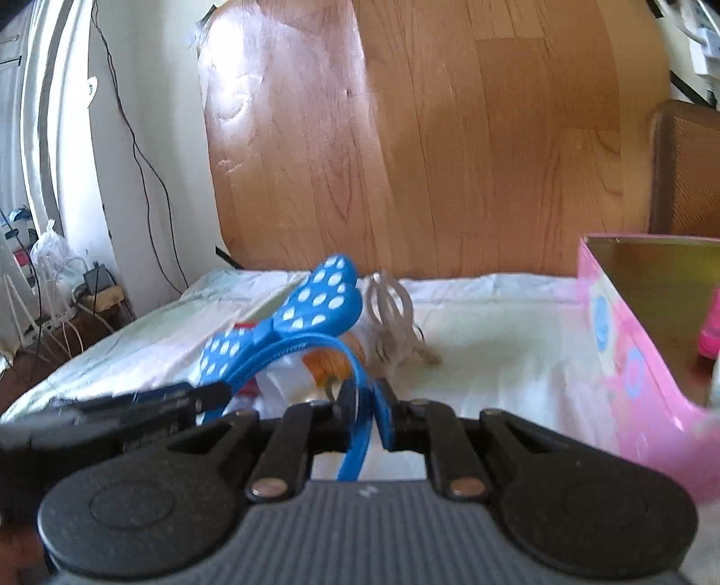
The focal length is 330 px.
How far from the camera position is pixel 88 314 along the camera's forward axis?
53.6 centimetres

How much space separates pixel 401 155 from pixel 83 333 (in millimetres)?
712

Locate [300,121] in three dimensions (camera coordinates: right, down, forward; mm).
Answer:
(-102, -282, 433)

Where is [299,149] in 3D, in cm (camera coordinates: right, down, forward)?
(-10.5, -24.4, 45.5)

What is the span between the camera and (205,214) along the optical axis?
0.605m

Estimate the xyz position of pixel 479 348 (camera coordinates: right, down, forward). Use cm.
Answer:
(9.5, 3.2, 27.8)

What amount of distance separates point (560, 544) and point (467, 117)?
0.423 metres

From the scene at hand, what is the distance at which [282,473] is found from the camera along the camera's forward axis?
0.195ft

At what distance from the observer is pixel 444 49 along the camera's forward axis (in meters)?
0.312

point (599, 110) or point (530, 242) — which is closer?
point (599, 110)

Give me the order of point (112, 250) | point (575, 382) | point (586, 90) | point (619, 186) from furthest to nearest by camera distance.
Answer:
1. point (112, 250)
2. point (619, 186)
3. point (586, 90)
4. point (575, 382)

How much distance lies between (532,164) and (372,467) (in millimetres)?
377

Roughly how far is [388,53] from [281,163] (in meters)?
0.236

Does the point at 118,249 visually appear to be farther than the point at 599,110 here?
Yes

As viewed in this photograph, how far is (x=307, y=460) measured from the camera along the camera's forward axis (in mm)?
67

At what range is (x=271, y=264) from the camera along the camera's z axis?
0.581m

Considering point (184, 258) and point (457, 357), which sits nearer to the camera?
point (457, 357)

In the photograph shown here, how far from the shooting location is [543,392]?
20.6 centimetres

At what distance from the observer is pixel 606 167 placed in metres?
0.311

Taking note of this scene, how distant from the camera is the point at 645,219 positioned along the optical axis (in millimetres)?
311

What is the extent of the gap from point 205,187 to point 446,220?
18.47 inches

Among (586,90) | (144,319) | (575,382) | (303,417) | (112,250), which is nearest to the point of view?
(303,417)

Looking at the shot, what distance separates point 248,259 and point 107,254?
0.362m
